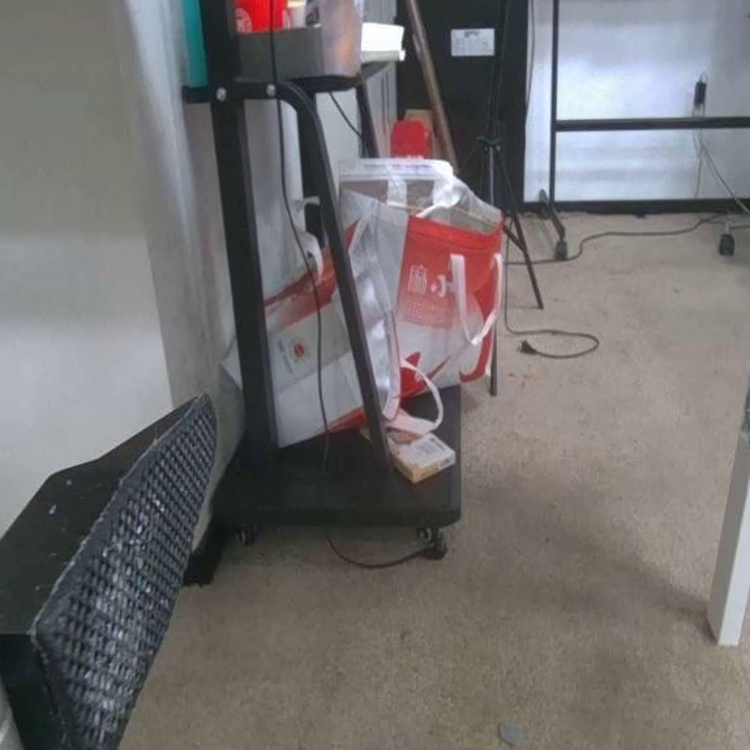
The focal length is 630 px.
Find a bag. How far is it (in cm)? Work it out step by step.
Pixel: (436, 241)
Edge pixels: (384, 281), (502, 241)
Span in the image = √((502 - 384)² + (281 - 241)²) = 125 px
Real span ≈ 22.7 cm
Distance = focal length · real span / span in the image = 630 · 22.7 / 125 = 114.4 cm
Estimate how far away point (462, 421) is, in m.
1.370
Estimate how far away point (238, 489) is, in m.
1.031
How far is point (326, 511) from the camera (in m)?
0.998
